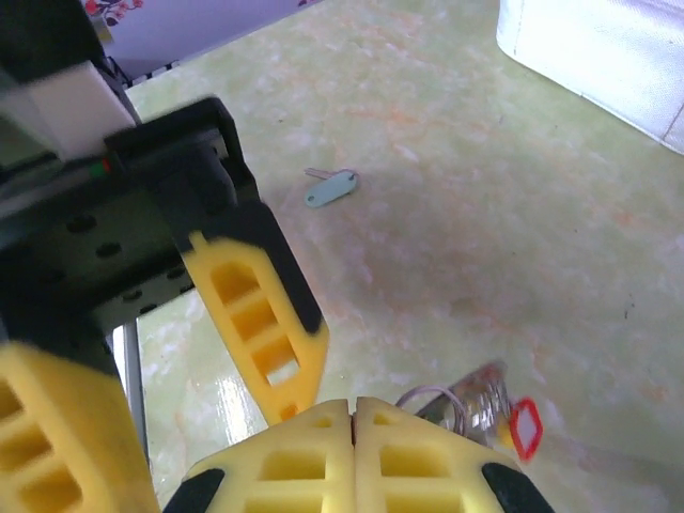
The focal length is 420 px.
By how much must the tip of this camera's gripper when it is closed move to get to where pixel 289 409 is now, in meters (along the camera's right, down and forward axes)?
(-0.016, 0.002, 0.013)

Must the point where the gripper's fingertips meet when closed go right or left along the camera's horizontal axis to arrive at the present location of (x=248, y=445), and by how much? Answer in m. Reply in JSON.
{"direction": "left", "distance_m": 0.018}

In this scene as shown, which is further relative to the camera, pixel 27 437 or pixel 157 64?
pixel 157 64

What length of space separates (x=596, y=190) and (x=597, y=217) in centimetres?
2.4

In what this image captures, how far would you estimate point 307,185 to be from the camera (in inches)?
14.93

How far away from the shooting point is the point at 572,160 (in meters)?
0.33

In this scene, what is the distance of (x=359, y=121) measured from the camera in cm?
40.6

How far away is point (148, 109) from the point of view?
49.8cm

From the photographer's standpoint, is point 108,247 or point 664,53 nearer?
point 108,247

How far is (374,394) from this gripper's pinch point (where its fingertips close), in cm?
19.0

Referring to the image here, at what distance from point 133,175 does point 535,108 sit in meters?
0.36

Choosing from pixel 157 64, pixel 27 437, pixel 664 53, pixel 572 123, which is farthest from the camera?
pixel 157 64

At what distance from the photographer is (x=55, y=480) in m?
0.09

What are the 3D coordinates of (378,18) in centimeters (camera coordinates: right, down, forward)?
(4.0, -28.0, 48.5)

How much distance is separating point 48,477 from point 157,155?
82 millimetres

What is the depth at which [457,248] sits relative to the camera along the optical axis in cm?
31.4

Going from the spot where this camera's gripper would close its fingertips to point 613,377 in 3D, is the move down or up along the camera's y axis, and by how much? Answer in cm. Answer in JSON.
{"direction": "down", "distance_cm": 3.6}

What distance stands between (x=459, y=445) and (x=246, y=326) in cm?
6.1

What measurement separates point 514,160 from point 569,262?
10.0cm

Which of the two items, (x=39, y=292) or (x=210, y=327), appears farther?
(x=210, y=327)

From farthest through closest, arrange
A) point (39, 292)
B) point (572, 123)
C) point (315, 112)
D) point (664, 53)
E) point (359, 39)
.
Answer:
point (359, 39) → point (315, 112) → point (572, 123) → point (664, 53) → point (39, 292)

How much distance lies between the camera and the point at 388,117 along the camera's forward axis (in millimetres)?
399

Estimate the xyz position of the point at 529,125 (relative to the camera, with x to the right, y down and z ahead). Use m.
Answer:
(0.159, -0.113, 0.356)

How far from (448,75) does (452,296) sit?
0.24 metres

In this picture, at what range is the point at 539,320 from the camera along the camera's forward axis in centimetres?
27.4

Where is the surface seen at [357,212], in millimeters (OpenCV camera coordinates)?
(11, -38, 351)

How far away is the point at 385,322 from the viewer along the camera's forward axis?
0.975 feet
